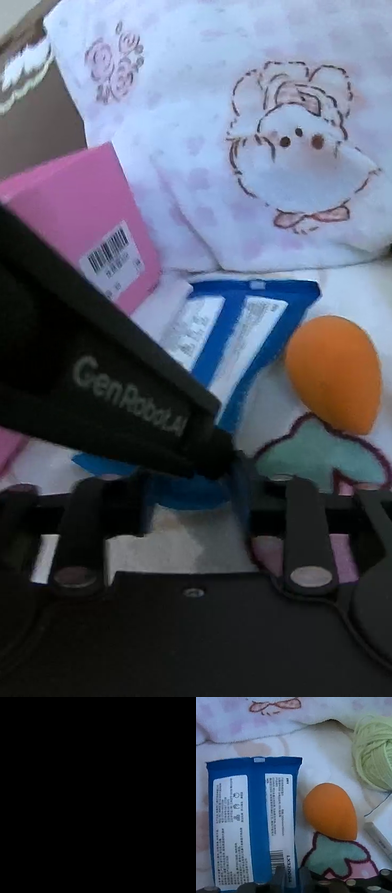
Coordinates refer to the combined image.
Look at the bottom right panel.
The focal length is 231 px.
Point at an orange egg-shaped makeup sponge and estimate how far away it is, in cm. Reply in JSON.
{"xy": [331, 810], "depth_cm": 17.5}
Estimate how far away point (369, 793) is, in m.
0.215
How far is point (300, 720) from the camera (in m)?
0.220
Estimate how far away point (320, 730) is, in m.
0.238
